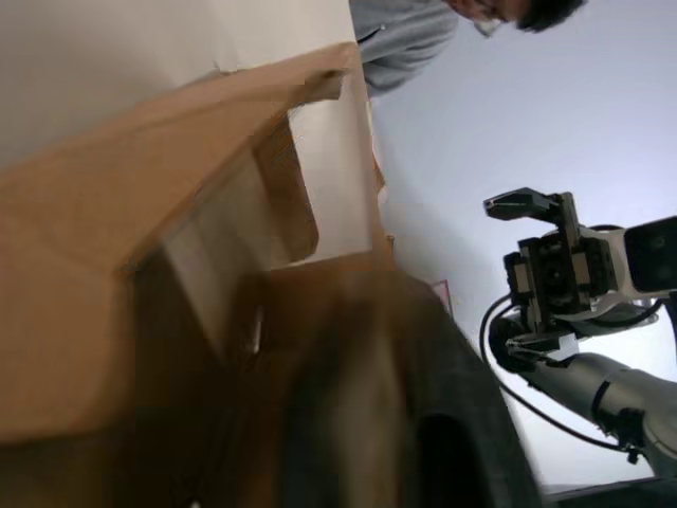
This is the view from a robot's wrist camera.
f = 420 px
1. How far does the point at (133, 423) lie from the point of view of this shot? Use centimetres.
6.0
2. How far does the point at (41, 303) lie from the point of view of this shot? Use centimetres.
5.4
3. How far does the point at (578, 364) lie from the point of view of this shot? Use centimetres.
38.9
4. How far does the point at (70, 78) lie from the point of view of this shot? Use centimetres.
9.4
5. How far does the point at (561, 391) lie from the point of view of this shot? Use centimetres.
39.0
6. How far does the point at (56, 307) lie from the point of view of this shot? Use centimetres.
5.4
